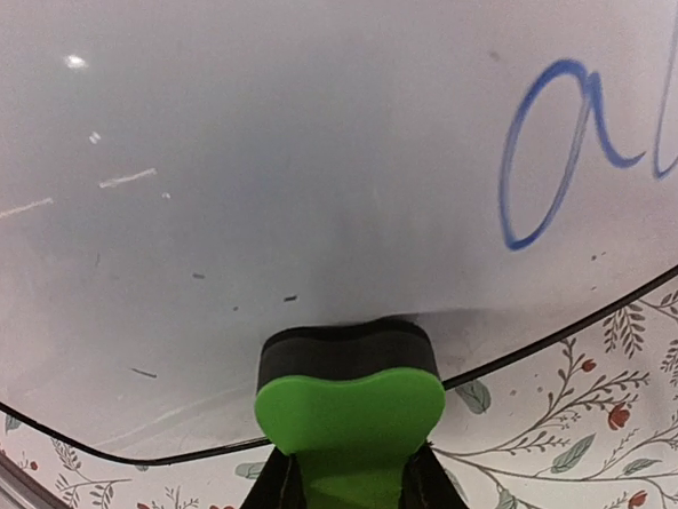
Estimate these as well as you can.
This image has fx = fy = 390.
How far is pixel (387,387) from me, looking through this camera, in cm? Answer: 7.0 cm.
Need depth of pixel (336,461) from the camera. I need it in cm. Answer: 7.9 cm.
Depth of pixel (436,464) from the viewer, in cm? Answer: 7.6 cm.
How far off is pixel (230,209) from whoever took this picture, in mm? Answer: 69 mm.
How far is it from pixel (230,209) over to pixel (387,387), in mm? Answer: 44 mm.
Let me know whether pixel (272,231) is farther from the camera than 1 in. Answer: Yes.
